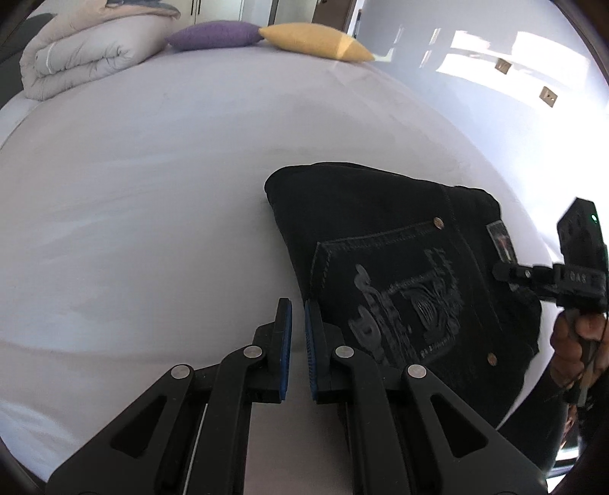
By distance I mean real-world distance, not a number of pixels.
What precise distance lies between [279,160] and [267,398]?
0.799 feet

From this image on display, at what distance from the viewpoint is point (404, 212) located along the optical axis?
177 mm

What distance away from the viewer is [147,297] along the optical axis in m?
0.147

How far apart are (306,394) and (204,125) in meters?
0.339

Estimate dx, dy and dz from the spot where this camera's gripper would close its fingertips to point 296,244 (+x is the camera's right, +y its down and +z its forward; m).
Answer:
(-0.003, -0.035, 0.019)

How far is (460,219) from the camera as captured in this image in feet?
0.625

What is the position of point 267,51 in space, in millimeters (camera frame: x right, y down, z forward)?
(-131, -716, 644)

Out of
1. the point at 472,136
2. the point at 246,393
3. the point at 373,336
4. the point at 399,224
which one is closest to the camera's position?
the point at 246,393

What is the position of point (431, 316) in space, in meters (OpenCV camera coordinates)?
(0.083, 0.046, 0.130)

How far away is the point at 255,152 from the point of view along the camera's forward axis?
26.0cm

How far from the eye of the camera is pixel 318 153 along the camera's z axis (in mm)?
279

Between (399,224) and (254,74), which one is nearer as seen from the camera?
(399,224)

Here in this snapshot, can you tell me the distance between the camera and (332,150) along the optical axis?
28.9cm

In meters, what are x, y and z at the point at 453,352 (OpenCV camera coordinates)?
(0.098, 0.070, 0.117)

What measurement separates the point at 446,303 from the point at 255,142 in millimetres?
270

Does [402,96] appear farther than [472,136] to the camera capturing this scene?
No

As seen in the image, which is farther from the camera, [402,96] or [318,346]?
[402,96]

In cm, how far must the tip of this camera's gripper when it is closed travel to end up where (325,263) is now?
2.8

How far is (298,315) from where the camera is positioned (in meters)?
0.154

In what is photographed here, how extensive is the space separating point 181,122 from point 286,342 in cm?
34.3

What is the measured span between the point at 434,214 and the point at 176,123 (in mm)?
356

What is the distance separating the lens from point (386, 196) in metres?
0.180

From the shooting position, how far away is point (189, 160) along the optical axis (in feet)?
0.778

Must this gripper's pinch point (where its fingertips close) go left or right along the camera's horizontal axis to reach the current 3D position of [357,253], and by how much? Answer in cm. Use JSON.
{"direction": "right", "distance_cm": 3.4}

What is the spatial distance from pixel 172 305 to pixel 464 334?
0.686 feet

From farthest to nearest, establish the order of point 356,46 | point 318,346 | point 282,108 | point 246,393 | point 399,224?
point 356,46
point 282,108
point 399,224
point 318,346
point 246,393

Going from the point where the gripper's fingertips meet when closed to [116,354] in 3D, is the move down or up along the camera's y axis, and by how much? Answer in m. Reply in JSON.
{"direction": "down", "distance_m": 0.044}
